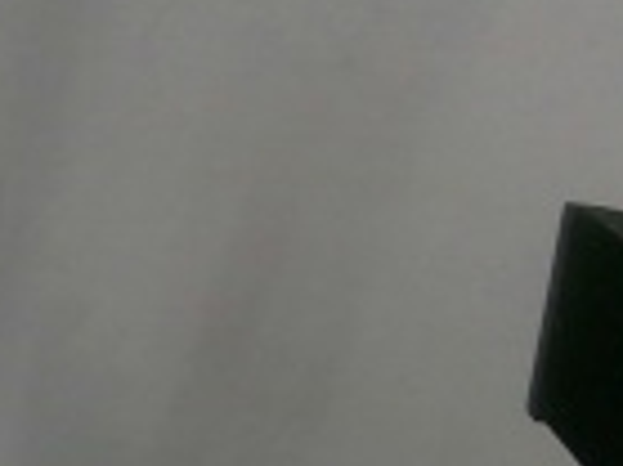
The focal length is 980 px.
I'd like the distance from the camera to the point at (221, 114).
Around 17.6 cm.
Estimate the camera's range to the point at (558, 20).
Around 18.1 cm.
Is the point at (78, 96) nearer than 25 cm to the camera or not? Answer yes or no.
Yes.
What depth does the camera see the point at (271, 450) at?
Around 18.9 cm.
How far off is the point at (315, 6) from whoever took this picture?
Around 17.5 cm.
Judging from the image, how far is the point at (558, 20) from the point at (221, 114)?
Around 5.9 cm.
